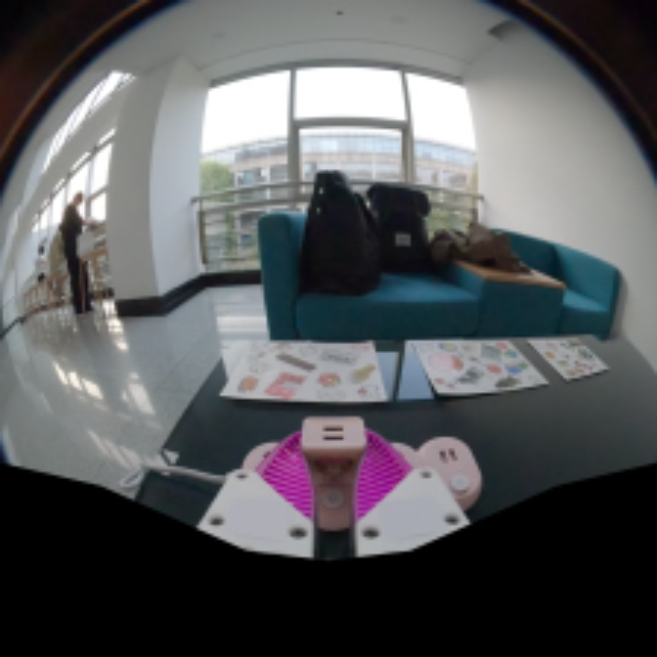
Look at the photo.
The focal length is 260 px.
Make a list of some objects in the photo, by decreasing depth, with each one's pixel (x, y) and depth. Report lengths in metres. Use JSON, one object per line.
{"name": "black backpack", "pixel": [400, 212], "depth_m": 1.032}
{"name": "brown jacket", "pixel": [479, 244], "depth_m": 0.770}
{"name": "teal sofa", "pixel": [456, 300], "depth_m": 0.724}
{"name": "black backpack", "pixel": [341, 241], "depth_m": 0.701}
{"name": "sticker sheet", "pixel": [271, 371], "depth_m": 0.366}
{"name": "sticker sheet", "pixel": [453, 368], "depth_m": 0.352}

